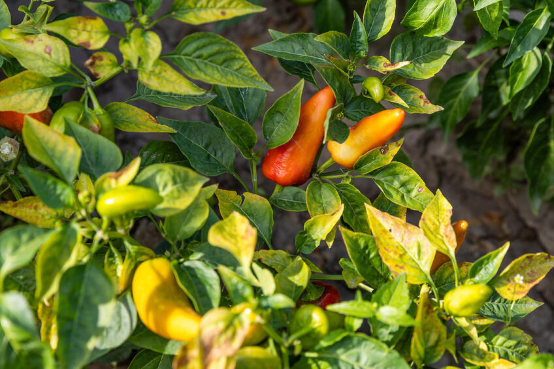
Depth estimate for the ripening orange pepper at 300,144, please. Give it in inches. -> Roughly 28.2 in from the viewpoint.
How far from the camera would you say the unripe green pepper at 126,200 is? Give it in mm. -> It's about 544 mm away.
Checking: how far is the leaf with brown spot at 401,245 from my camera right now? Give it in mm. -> The leaf with brown spot at 401,245 sits about 639 mm away.
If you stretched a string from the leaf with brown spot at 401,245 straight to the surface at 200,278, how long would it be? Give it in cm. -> It's about 18.2 cm.
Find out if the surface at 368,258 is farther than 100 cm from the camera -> no
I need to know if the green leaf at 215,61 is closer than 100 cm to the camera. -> yes
